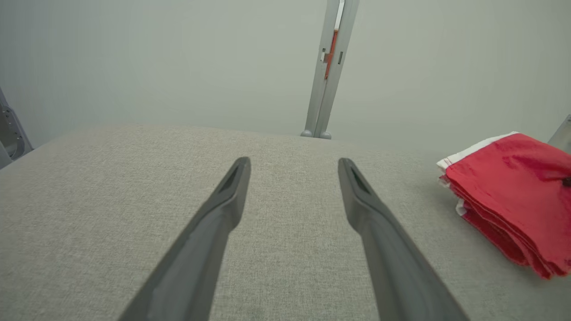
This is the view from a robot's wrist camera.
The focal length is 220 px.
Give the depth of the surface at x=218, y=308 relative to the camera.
Seen from the camera, the surface at x=218, y=308 lies at a depth of 16.0 cm.
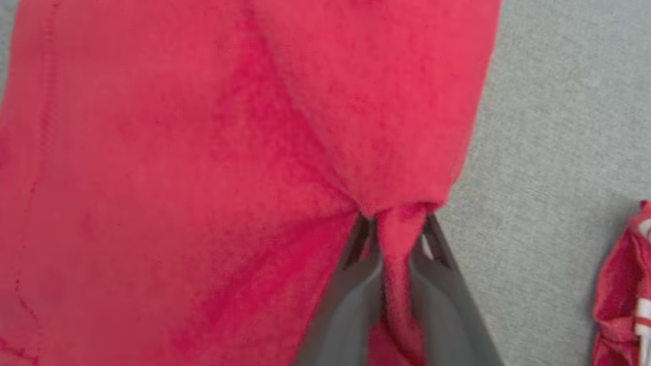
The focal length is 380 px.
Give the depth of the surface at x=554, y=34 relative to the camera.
Seen from the camera, the surface at x=554, y=34 lies at a depth of 20.2 cm.
